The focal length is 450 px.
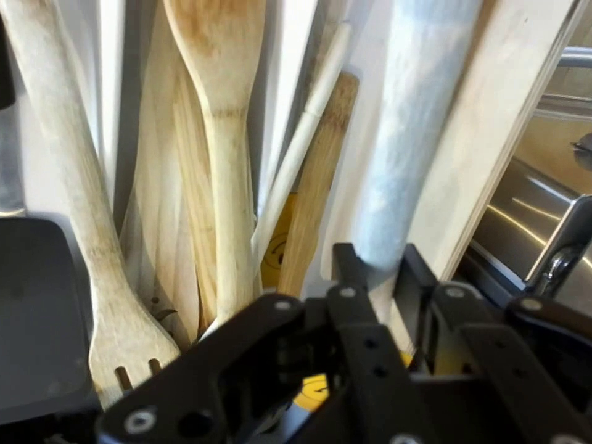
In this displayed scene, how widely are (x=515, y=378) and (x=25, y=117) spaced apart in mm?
257

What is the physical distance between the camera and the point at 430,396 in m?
0.090

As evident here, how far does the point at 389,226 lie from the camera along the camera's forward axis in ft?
0.476

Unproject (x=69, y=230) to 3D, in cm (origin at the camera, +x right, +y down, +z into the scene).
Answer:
(-14.2, 0.6, 28.2)

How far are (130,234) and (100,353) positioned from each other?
0.076 m

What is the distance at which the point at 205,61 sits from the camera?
0.226m

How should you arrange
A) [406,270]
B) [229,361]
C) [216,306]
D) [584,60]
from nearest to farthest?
1. [229,361]
2. [406,270]
3. [216,306]
4. [584,60]

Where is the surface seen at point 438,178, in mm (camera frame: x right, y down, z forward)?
(98, -30, 312)

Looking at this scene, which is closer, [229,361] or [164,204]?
[229,361]

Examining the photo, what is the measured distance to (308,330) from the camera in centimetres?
11.9

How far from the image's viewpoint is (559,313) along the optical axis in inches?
4.56

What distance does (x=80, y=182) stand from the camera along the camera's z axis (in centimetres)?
22.6

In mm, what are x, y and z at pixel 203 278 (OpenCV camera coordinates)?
(-59, 36, 287)

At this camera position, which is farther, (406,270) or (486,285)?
(486,285)

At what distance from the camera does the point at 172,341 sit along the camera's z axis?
0.950 ft

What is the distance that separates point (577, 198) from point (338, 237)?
0.161m

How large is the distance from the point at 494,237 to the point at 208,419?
31.8cm

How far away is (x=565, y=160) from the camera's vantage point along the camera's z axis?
0.352m

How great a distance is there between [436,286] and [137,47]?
19.3 centimetres

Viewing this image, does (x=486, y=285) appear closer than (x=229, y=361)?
No

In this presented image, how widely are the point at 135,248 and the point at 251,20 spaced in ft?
0.479

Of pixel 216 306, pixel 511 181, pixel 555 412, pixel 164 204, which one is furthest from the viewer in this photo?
pixel 511 181

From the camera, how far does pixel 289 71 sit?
0.815ft
